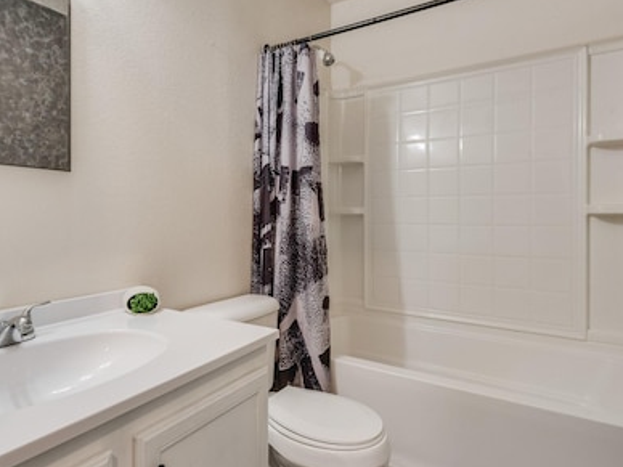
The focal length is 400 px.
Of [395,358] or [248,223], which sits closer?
[248,223]

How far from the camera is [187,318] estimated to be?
115 centimetres

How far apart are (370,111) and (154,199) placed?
5.33ft

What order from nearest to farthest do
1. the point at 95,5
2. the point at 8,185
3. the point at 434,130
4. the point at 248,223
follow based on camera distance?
1. the point at 8,185
2. the point at 95,5
3. the point at 248,223
4. the point at 434,130

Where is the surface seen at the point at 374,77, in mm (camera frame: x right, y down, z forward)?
(361, -949, 2485)

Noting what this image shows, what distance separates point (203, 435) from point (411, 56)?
226 cm

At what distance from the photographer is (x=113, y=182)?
47.1 inches

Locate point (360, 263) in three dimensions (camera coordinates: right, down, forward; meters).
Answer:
(0.29, 0.19, 2.63)

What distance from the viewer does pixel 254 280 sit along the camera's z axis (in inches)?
72.8

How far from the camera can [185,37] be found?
4.79ft

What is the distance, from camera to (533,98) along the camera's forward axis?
2175mm

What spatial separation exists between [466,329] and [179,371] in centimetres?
193

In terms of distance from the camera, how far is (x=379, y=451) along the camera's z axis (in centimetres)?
134

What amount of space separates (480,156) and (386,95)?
0.65 m

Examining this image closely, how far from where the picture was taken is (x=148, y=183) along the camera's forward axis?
4.33ft

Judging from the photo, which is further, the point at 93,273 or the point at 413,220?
the point at 413,220

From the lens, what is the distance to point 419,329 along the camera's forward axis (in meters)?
2.44

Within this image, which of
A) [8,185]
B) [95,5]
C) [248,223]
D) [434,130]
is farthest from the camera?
[434,130]

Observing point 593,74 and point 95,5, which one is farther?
point 593,74

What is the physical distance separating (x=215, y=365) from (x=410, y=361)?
1.82 metres

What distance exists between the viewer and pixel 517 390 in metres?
2.18

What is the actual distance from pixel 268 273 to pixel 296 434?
69 cm

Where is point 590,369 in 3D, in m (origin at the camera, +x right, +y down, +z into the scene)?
(1.24, 0.62, 2.06)
